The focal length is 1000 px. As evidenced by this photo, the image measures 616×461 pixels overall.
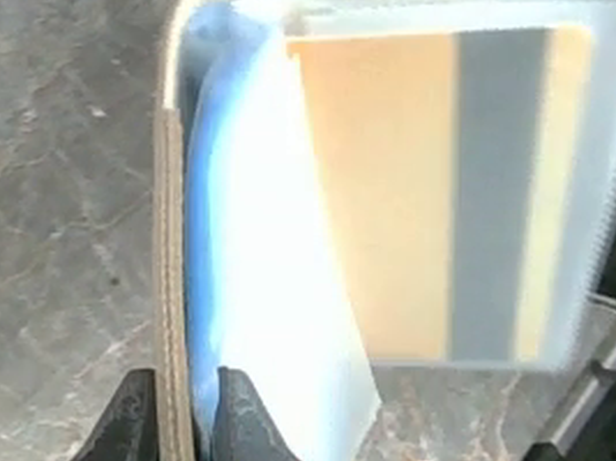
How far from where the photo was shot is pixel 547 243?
0.182 meters

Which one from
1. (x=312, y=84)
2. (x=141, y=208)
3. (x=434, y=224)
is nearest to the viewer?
(x=312, y=84)

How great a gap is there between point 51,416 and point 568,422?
0.893 feet

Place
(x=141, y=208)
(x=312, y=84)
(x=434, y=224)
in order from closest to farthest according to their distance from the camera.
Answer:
(x=312, y=84), (x=434, y=224), (x=141, y=208)

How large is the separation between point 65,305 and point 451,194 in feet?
0.547

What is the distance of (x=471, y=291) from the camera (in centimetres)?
19.0

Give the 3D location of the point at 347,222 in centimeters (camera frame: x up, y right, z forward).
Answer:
(0.1, 0.6, 17.3)

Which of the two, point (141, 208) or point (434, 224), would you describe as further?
point (141, 208)

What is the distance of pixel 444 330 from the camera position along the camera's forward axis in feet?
0.648

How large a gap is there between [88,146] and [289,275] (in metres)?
0.176

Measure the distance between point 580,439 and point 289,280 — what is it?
1.156 feet

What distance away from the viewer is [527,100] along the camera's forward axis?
157mm

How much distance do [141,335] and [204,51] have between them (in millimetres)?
195

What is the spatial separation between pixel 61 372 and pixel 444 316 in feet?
0.480

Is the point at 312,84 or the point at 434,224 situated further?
the point at 434,224

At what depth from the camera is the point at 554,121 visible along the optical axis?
0.160 metres

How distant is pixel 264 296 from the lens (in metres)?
0.150

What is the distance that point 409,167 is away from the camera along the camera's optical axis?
16.5 cm

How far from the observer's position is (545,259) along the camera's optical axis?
0.607 ft

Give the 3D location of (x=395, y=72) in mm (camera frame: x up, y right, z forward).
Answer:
(23, 12, 151)

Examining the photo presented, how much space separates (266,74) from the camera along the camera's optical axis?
14.1 centimetres

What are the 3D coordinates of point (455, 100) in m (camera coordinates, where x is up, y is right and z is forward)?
(0.020, 0.022, 0.155)

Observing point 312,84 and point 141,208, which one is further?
point 141,208
